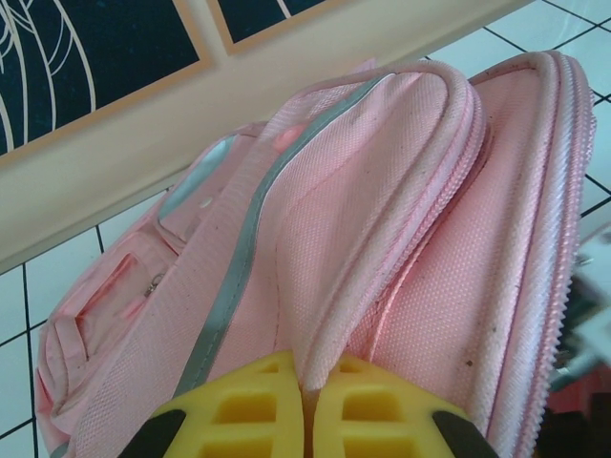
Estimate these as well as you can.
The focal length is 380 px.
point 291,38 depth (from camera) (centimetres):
45.7
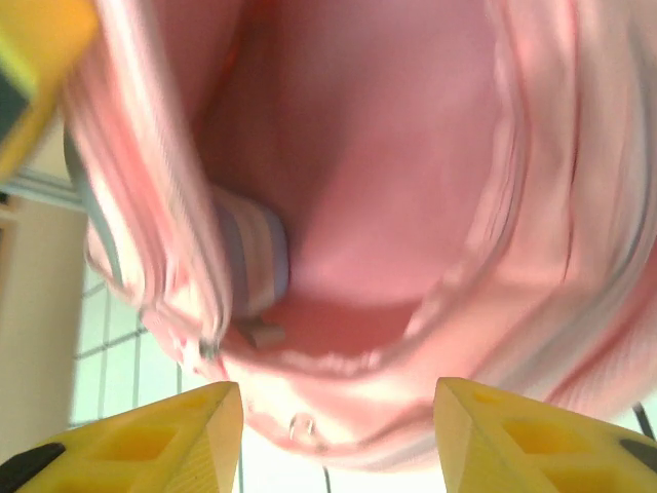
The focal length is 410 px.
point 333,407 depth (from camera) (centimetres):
18.3
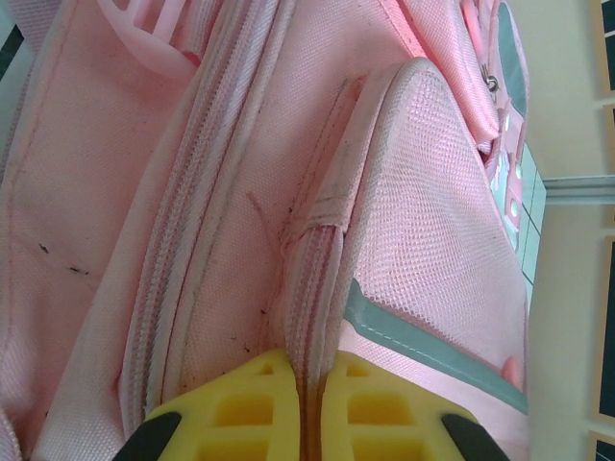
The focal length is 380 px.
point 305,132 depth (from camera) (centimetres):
11.0
